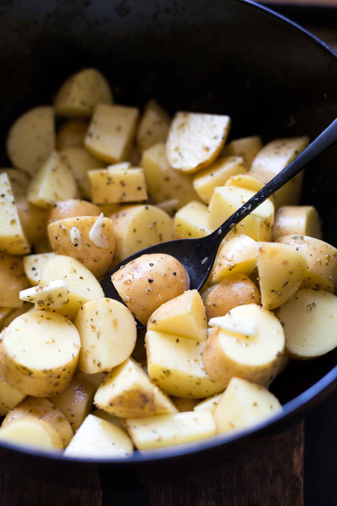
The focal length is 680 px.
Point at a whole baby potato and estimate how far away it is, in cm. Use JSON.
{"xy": [150, 283], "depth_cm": 32.9}
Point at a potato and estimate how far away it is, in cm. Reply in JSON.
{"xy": [170, 429], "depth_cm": 29.0}
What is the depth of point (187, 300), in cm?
31.6
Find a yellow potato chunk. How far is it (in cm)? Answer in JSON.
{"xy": [245, 346], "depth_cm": 29.8}
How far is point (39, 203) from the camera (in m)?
0.39
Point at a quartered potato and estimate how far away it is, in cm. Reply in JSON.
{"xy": [195, 140], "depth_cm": 38.9}
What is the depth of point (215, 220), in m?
0.36
